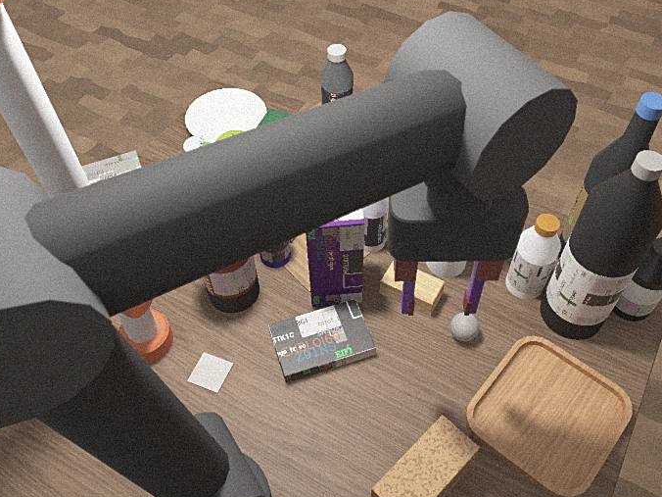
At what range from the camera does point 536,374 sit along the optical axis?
878 millimetres

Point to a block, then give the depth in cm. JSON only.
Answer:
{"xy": [423, 292], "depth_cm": 92.1}

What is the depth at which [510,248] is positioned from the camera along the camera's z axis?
60.0cm

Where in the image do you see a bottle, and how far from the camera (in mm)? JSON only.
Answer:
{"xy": [534, 258], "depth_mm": 875}

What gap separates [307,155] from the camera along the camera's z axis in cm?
39.3

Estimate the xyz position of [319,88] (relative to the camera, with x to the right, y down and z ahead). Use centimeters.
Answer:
(-4.2, -59.7, 243.4)

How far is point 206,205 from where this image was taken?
365 mm

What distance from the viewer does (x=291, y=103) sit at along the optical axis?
2.388m

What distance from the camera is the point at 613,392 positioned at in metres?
0.859

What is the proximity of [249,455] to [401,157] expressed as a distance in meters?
0.535

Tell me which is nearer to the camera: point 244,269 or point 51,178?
point 51,178

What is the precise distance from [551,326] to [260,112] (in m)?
0.619

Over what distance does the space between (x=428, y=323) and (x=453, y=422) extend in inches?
5.73

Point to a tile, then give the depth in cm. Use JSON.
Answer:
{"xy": [211, 372], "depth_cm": 89.1}

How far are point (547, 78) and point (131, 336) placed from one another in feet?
2.099

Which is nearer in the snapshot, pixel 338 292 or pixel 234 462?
pixel 234 462

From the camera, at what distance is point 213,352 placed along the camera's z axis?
0.912 meters

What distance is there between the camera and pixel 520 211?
1.867 ft

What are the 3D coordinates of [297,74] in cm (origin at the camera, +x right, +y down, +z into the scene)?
(-12.9, -66.6, 248.7)

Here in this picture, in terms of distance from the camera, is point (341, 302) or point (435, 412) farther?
point (341, 302)
